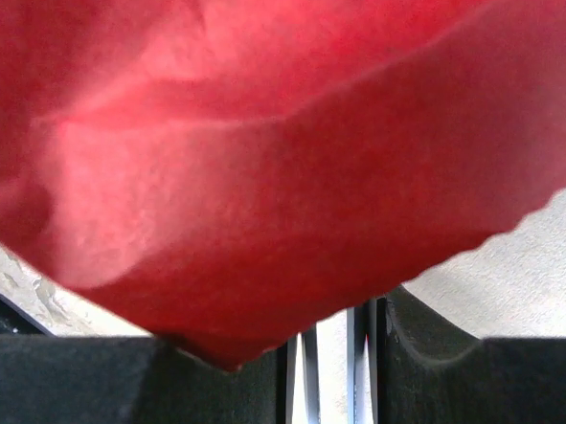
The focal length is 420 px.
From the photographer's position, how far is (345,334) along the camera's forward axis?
0.603 ft

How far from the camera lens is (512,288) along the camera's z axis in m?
0.158

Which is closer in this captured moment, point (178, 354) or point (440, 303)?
point (178, 354)

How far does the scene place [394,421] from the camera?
0.071 m

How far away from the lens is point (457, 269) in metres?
0.163

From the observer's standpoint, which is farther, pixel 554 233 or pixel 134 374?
pixel 554 233

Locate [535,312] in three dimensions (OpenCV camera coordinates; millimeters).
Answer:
(104, 42, 157)

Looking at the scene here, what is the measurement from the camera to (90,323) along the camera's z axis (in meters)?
0.218

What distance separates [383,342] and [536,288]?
106 millimetres

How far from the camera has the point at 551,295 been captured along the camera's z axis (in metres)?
0.154

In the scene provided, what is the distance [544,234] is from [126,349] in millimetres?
163

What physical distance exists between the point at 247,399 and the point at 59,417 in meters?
0.032

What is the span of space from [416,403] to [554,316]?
0.140m

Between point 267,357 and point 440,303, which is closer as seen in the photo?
point 267,357

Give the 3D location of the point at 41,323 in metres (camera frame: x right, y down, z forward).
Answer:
(-0.123, 0.057, 0.227)

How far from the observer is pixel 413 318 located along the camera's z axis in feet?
0.284

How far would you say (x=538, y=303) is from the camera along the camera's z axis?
0.156 m

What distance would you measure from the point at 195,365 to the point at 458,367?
2.7 centimetres

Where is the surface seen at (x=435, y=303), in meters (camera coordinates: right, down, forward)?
(0.065, 0.039, 0.169)

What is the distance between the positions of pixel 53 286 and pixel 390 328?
0.634ft

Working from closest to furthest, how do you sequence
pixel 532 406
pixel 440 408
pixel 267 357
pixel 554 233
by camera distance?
pixel 532 406 → pixel 440 408 → pixel 267 357 → pixel 554 233

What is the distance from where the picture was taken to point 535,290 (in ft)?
0.511

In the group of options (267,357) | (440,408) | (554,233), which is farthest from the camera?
(554,233)
